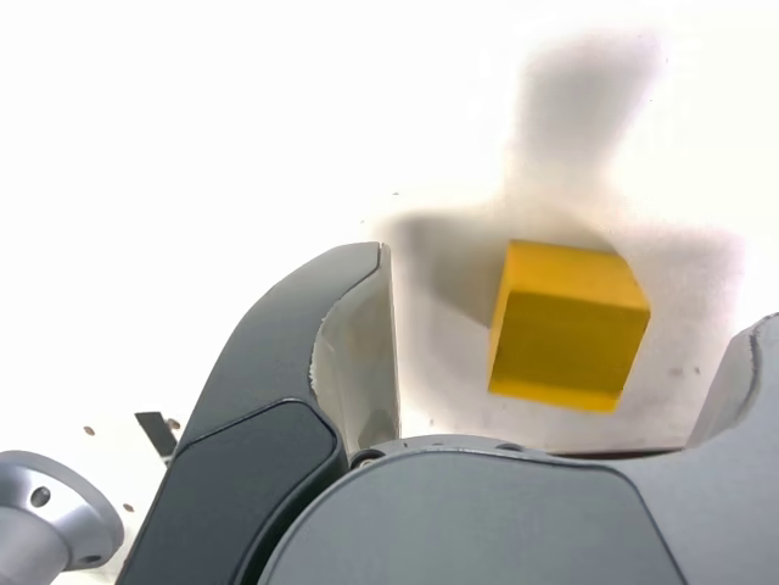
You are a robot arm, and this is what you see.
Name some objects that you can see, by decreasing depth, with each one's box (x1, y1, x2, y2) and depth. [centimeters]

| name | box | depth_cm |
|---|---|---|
| silver metal cylinder | [0, 451, 124, 585] | 30.3 |
| yellow cube | [489, 241, 650, 412] | 14.4 |

